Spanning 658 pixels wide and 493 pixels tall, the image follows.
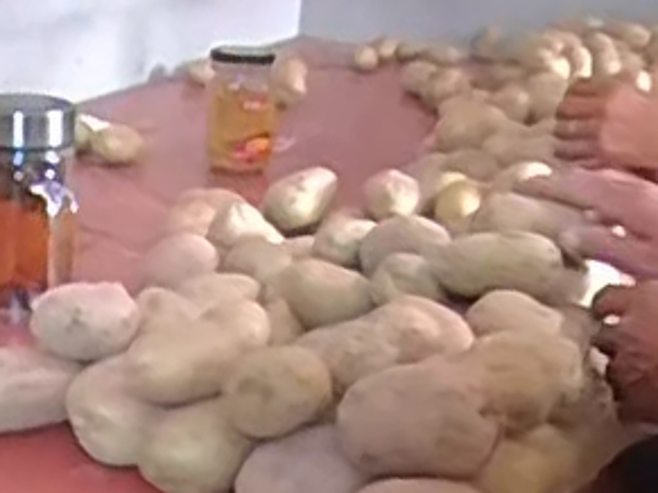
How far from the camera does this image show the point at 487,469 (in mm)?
667

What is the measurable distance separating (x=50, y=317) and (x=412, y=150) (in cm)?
98.3

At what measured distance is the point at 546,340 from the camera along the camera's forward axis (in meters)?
0.746

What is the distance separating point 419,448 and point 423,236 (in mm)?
325

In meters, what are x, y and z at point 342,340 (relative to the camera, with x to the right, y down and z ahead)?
(0.007, 0.052, 0.718)

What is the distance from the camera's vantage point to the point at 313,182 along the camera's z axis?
1.069m

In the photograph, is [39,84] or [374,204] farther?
[39,84]

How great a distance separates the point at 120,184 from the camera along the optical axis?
1292 mm

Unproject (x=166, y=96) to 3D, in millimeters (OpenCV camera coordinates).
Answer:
(-218, -201, 1718)

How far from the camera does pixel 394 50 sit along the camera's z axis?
2055mm

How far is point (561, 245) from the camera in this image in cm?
83.1

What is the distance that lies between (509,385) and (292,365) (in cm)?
11.4

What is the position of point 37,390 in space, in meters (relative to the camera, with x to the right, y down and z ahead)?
(-0.168, 0.083, 0.739)

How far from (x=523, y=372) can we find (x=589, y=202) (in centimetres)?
17.1

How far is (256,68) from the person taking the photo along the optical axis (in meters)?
1.349

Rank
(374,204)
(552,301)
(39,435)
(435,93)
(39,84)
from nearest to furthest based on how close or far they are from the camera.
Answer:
(39,435), (552,301), (374,204), (39,84), (435,93)

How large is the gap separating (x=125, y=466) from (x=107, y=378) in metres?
0.050

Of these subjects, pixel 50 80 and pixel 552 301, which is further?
pixel 50 80

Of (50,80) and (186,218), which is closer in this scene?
(186,218)

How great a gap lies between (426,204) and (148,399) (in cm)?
44.5

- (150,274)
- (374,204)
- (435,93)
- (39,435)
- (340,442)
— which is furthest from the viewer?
(435,93)

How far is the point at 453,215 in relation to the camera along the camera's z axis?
3.408 ft

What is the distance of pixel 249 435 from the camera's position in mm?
669
